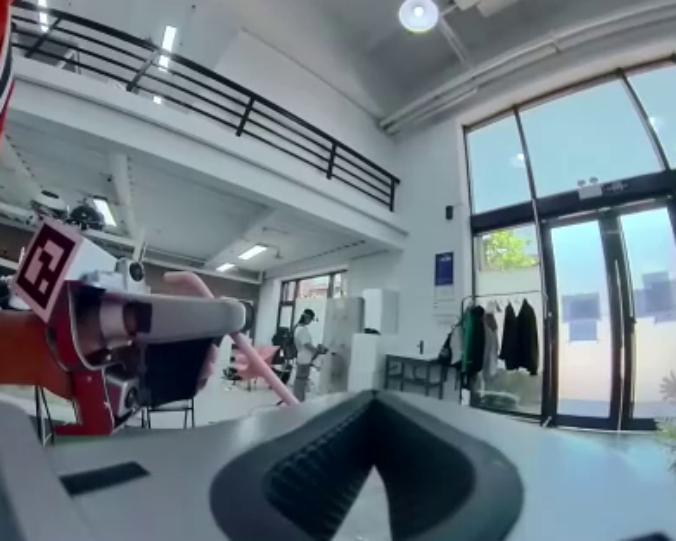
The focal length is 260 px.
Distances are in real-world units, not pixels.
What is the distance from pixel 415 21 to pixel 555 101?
237.9cm

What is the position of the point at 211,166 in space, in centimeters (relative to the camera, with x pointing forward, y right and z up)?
(256.8, -135.8, 107.5)

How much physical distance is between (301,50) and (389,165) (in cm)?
254.8

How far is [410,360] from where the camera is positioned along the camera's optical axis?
10.943ft

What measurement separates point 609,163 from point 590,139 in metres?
0.461

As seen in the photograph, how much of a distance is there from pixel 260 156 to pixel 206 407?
137.96 inches

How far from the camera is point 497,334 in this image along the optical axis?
265.5 centimetres

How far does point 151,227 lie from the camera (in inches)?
189.34

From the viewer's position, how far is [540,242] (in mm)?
2603

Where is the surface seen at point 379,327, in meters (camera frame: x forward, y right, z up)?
(3.844, 0.613, -0.865)

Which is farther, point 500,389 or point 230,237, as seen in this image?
point 230,237

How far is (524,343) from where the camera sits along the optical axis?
7.401 ft

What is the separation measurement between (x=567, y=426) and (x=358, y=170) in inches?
175.33

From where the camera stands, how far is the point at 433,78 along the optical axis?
405.3cm

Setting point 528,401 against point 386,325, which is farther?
point 386,325

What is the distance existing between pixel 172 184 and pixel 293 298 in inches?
167.98

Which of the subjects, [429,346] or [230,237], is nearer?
[429,346]

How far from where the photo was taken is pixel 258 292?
7721 millimetres

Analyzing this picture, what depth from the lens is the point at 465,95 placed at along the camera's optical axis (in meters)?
3.310

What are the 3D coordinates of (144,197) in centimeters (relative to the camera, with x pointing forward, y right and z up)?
(358.5, -303.1, 107.8)

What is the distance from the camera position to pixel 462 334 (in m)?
2.818
